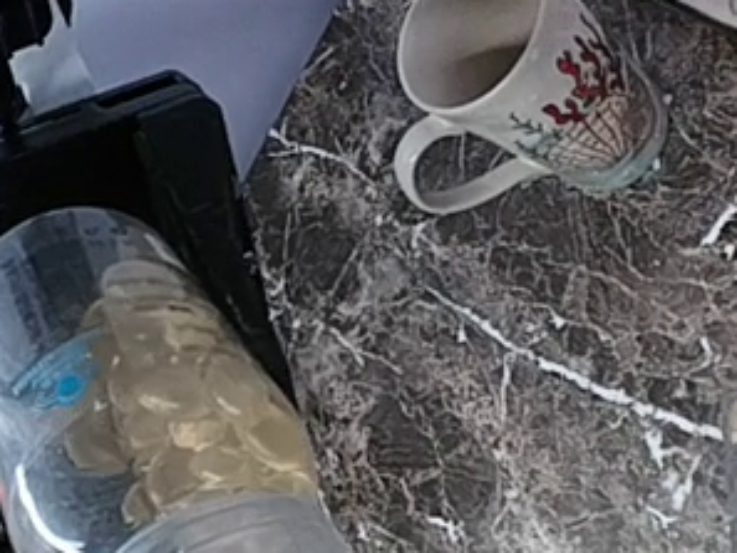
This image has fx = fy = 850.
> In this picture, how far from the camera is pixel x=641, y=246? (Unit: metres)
roughly 0.453 metres
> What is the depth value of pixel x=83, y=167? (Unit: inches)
roughly 7.4 inches
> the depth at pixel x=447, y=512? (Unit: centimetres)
roughly 49.7 centimetres
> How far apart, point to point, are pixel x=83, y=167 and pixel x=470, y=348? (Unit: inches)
roughly 14.4 inches
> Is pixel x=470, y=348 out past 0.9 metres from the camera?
nope
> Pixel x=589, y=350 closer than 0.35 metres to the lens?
nope
